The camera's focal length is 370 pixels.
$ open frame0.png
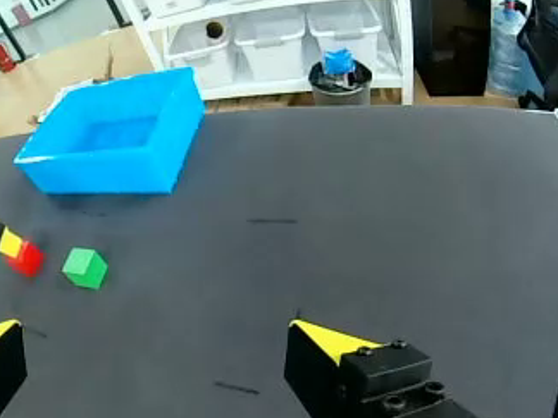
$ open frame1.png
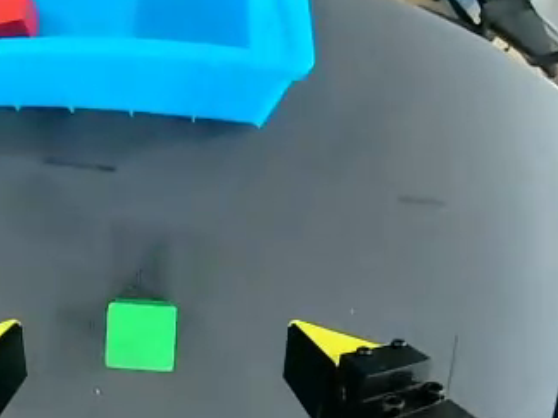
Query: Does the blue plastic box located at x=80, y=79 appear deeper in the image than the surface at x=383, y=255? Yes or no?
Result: no
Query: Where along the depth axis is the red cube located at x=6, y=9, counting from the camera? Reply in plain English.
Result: Looking through the camera, the red cube located at x=6, y=9 is about 5.5 inches away.
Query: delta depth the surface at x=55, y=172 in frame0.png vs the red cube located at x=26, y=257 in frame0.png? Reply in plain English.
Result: The depth of the surface at x=55, y=172 in frame0.png exceeds that of the red cube located at x=26, y=257 in frame0.png by 2.3 inches.
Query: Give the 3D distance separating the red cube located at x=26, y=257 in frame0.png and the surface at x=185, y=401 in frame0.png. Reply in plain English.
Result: The estimated distance from the surface at x=185, y=401 in frame0.png to the red cube located at x=26, y=257 in frame0.png is 9.9 inches.
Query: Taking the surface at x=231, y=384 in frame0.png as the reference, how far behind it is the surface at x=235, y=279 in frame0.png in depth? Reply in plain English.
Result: Measured from the camera, the surface at x=235, y=279 in frame0.png sits behind the surface at x=231, y=384 in frame0.png by 2.4 inches.
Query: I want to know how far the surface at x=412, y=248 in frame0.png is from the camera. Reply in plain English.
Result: The distance from the camera to the surface at x=412, y=248 in frame0.png comes out to 12.1 inches.
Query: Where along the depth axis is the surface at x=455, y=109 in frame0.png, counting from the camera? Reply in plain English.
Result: Relative to the camera, the surface at x=455, y=109 in frame0.png sits at a depth of 16.2 inches.
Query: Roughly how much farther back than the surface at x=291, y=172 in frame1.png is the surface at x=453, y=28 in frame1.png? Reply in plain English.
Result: Behind the surface at x=291, y=172 in frame1.png, at a greater camera distance, sits the surface at x=453, y=28 in frame1.png, by 3.4 inches.
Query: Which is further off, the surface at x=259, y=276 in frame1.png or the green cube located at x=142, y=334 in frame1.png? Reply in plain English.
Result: Looking at the surface at x=259, y=276 in frame1.png and the green cube located at x=142, y=334 in frame1.png, the one further back is the surface at x=259, y=276 in frame1.png.
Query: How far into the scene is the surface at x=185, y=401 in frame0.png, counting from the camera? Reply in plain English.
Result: The camera sees the surface at x=185, y=401 in frame0.png at a depth of 9.8 inches.
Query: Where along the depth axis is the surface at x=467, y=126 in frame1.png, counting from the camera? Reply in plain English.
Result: From the lens, the surface at x=467, y=126 in frame1.png is about 10.2 inches away.
